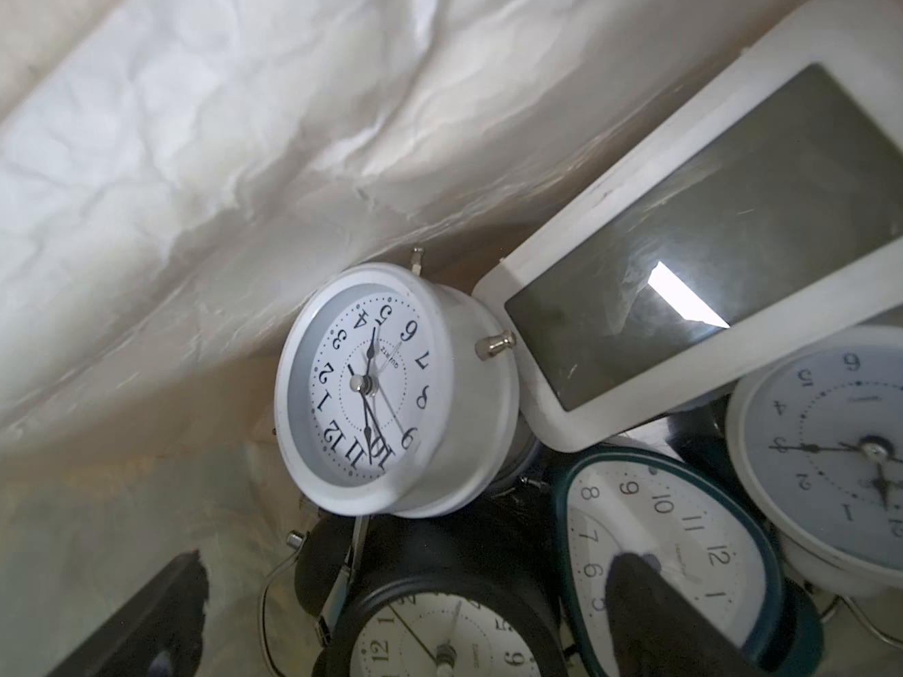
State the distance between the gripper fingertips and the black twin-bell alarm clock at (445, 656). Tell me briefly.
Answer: About 3.6 in from the black twin-bell alarm clock at (445, 656).
